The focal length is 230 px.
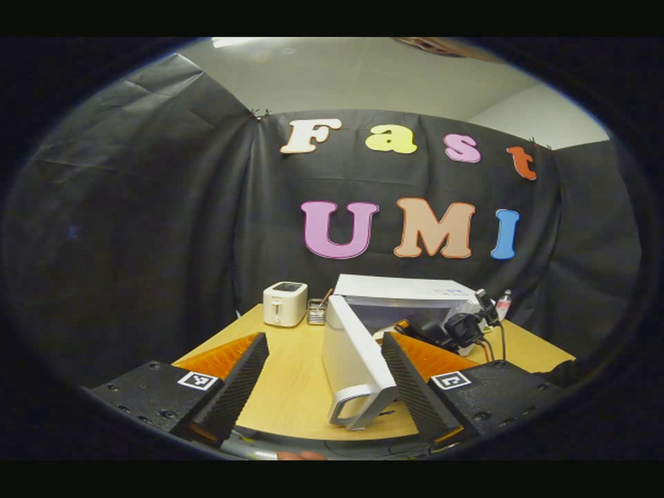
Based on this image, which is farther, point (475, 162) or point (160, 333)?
point (475, 162)

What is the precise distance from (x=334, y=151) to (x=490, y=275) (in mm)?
947

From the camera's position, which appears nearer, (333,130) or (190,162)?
(190,162)

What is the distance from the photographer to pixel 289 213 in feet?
2.918

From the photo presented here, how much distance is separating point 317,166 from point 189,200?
53.6 cm

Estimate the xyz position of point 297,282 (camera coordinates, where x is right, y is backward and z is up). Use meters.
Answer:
(-0.144, -0.912, -0.160)

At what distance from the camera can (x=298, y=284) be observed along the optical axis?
33.57 inches

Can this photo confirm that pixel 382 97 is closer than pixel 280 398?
No

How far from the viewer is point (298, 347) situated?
0.610 metres

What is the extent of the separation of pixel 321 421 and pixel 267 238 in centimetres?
78.2

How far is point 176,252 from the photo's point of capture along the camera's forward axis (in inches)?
24.36

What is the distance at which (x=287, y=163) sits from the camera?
2.868ft

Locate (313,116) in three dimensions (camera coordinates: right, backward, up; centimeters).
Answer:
(-8.1, -85.3, 70.1)

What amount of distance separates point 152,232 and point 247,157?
571 mm

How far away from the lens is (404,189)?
0.859 metres

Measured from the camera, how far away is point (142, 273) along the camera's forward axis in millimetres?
495

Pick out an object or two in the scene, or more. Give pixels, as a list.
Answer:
- swung-out white door [354,360]

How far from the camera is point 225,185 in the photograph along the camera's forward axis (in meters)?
0.806
